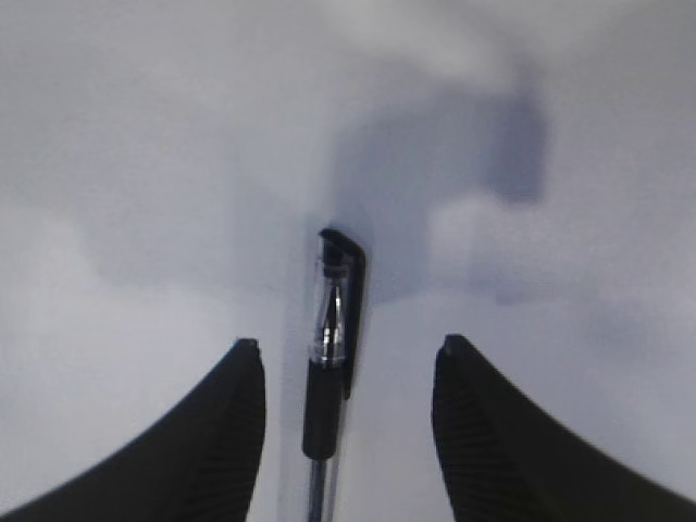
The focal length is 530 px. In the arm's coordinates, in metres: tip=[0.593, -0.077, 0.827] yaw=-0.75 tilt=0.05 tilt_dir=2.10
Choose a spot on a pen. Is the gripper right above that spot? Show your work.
Pen: at (342, 260)
Going straight down, the gripper lands at: (347, 304)
Error right in the image ≈ -0.001 m
Error up in the image ≈ 0.013 m
Image right, in the arm's axes = (cos(yaw), sin(yaw)) = (cos(-0.75), sin(-0.75)) = (0.732, -0.682)
Image up, in the arm's axes = (-sin(yaw), cos(yaw)) = (0.682, 0.732)
Move = error right · image right + error up · image up = -0.001 · (0.732, -0.682) + 0.013 · (0.682, 0.732) = (0.008, 0.010) m
Target = tip + move = (0.593, -0.077) + (0.008, 0.010) = (0.601, -0.067) m
Length of the move = √(0.008² + 0.010²) = 0.013 m
Lined up (within 0.02 m)? 0.013 < 0.02, so yes
